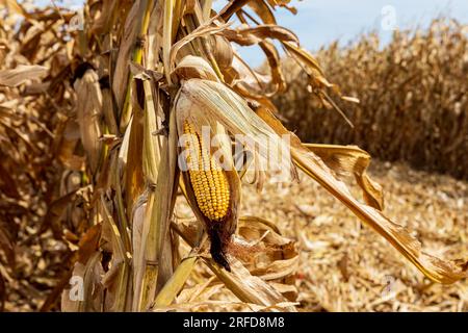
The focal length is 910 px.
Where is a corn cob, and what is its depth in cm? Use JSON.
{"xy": [206, 178], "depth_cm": 134.6}
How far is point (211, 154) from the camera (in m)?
1.358
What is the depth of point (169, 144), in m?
1.395
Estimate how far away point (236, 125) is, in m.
1.331
